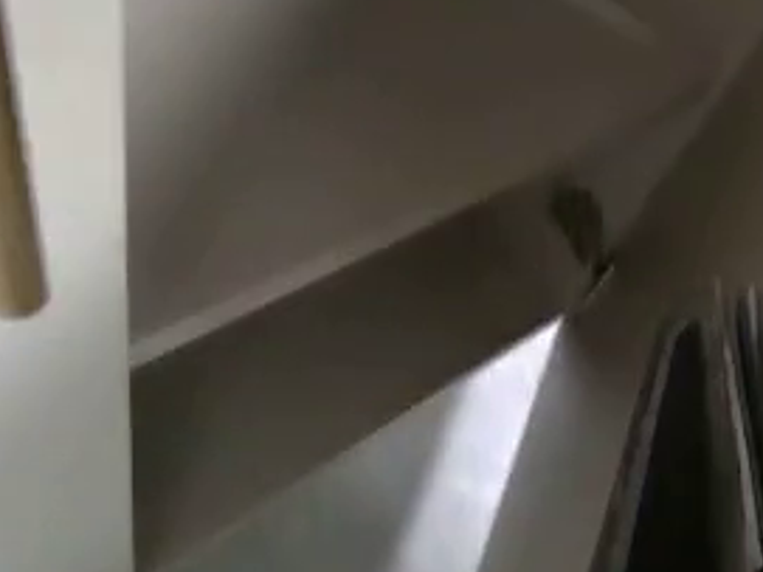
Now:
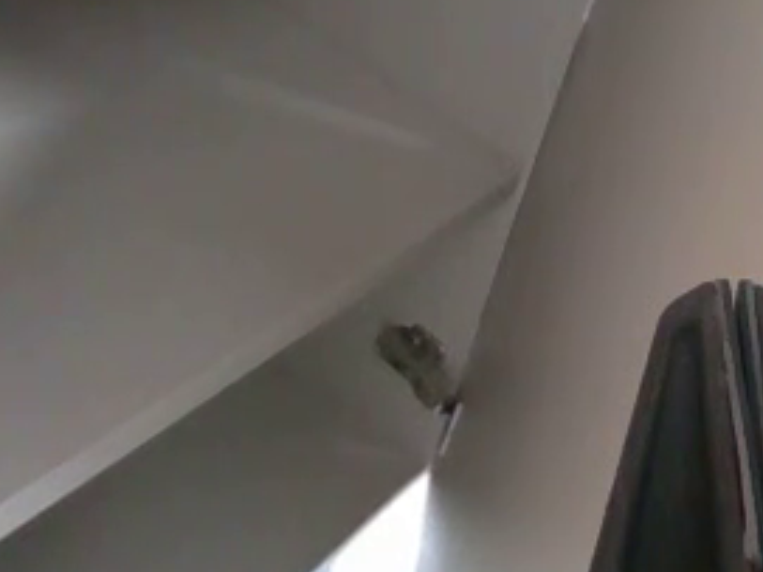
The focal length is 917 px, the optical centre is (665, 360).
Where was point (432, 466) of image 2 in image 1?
[567, 314]
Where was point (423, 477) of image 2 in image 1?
[557, 322]
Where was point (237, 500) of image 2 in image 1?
[404, 310]
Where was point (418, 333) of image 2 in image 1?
[586, 198]
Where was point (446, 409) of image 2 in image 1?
[597, 269]
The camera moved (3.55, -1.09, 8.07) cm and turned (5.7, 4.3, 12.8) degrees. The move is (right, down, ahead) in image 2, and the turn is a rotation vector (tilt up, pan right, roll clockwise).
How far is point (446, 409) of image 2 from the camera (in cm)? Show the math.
In image 1: (597, 269)
Lens distortion: small
Corrected for the turn = (597, 269) rotated by (-5.7, -4.3, -12.8) degrees = (520, 384)
Shift in x = 520 − 446 = 74 px
Pixels from centre = 520 − 665 = -145 px
Depth = (focal length × move right − pixels from centre × move ahead) ÷ shift = (917 × 3.55 − (-145) × 8.07) ÷ 74 = (3255.35 − (-1170.15)) ÷ 74 = 4425.5 ÷ 74 = 59.8 cm
